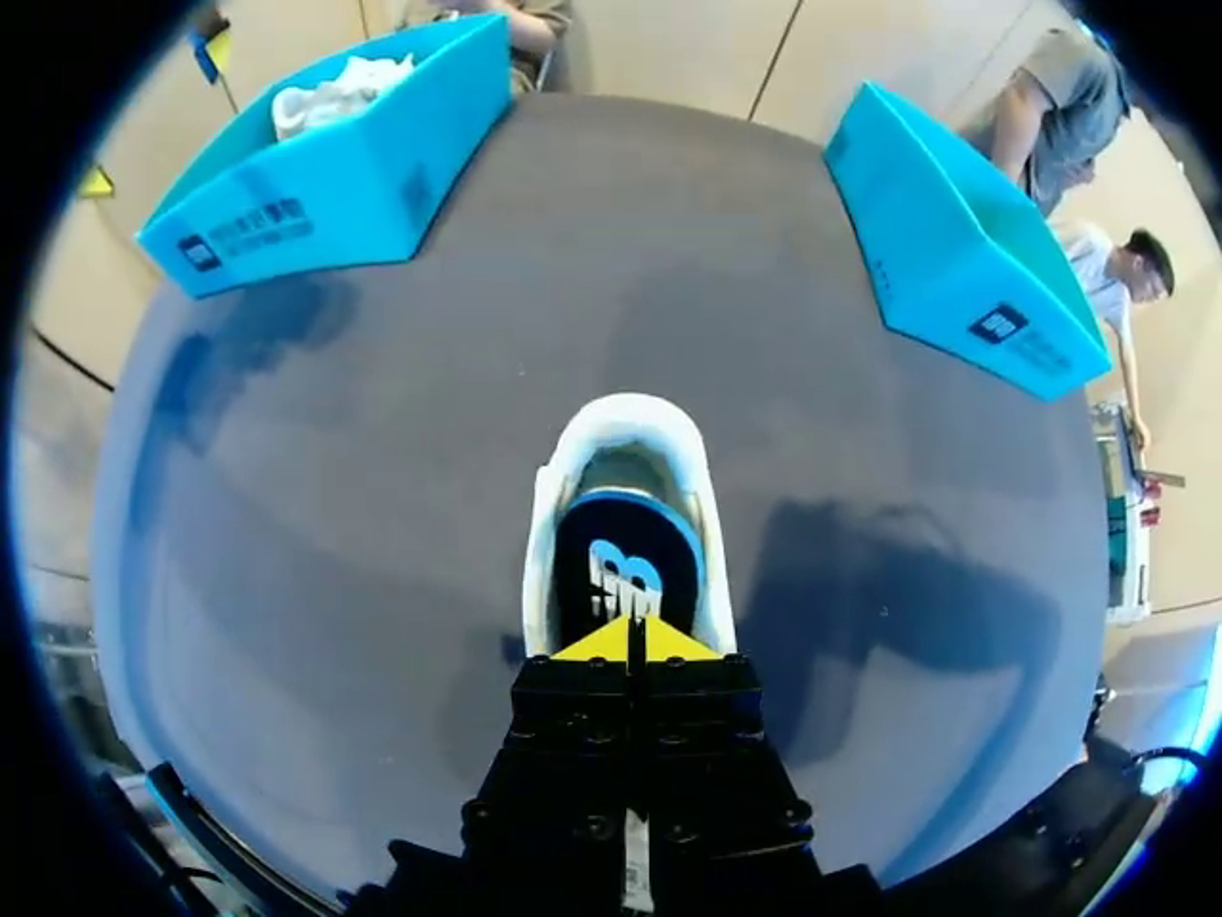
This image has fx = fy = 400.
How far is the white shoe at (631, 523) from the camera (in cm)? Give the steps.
Actual span ~ 6.7 cm
Edges: (532, 525), (719, 523)
Span in pixels = sqrt((719 - 532)**2 + (525 - 523)**2) = 187 px
Depth = focal length * actual span / span in pixels = 400 * 6.7 / 187 = 14.3 cm
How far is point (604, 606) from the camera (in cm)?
13.6
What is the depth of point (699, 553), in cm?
13.6
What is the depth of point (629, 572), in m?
0.137
